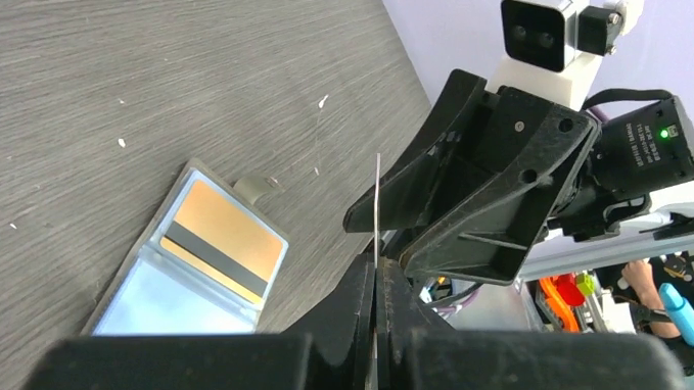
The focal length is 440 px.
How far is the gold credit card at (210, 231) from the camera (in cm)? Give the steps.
Physical size ≈ 8.5 cm
Opposite edges: (176, 211), (275, 270)
Apparent size = √((275 − 176)² + (270 − 211)²) = 115 px
Depth = focal length × physical size / apparent size = 440 × 8.5 / 115 = 32.5 cm
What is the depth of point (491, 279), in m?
0.244
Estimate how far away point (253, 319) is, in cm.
31.8
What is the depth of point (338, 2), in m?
0.568
